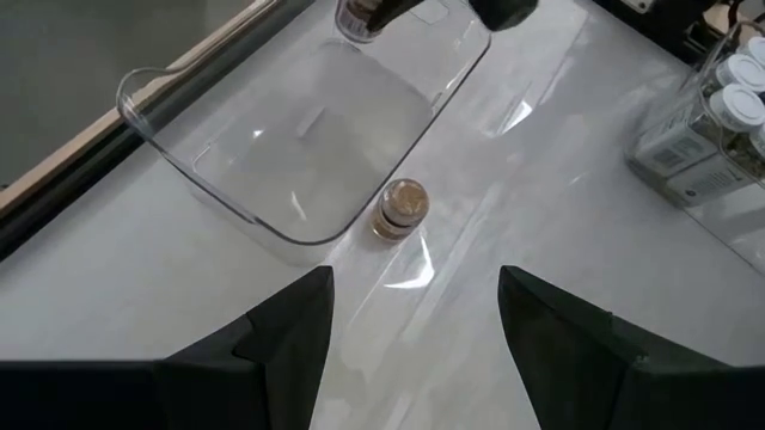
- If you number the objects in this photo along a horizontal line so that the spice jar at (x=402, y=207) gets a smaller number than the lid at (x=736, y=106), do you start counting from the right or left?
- Left.
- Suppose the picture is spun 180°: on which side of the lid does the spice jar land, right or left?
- Right.
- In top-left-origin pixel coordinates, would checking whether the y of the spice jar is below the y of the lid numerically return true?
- No.
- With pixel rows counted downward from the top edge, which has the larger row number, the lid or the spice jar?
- The spice jar.
